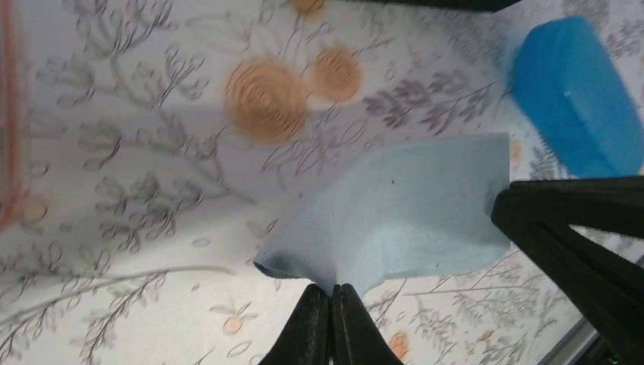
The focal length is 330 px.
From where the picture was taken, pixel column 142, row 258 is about 130mm away.
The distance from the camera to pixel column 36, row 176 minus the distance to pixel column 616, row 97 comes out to -122mm.
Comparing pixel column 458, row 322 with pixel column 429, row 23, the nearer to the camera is pixel column 429, row 23.
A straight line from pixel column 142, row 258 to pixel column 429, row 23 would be 195mm long.
